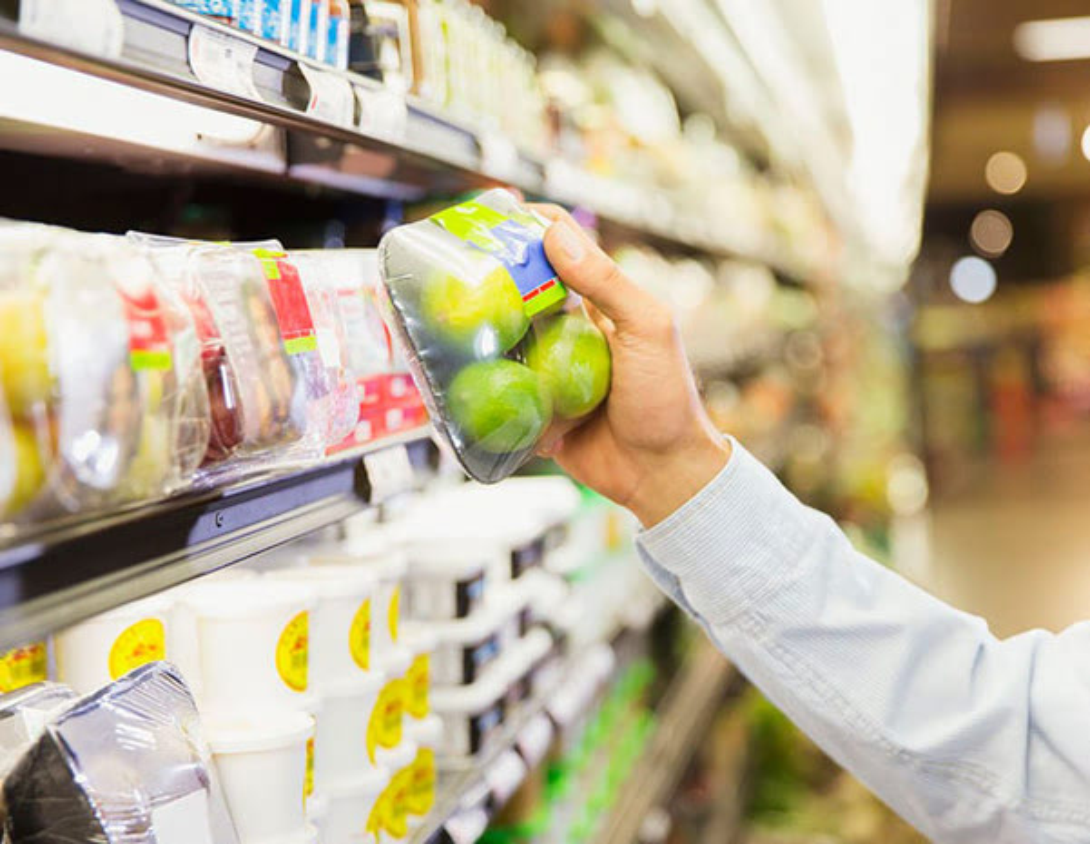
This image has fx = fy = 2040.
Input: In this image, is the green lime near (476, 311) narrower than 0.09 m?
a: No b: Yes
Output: b
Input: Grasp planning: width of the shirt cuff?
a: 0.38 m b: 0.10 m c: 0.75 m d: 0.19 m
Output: b
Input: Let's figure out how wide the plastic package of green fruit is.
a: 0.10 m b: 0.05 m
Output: a
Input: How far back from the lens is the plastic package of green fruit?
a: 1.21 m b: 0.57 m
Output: a
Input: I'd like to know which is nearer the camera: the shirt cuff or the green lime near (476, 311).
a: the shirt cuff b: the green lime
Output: b
